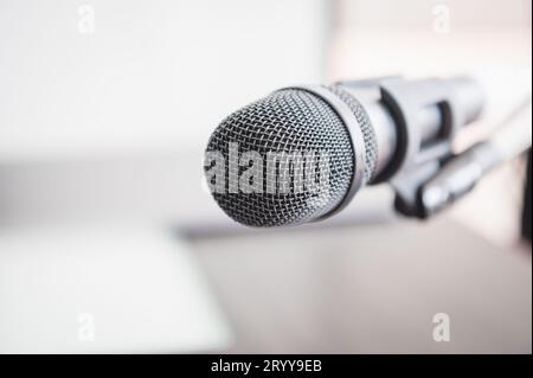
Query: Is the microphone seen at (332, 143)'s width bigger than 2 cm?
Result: yes
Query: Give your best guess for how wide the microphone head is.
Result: 5 cm
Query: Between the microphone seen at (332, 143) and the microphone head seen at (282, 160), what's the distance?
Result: 2 cm
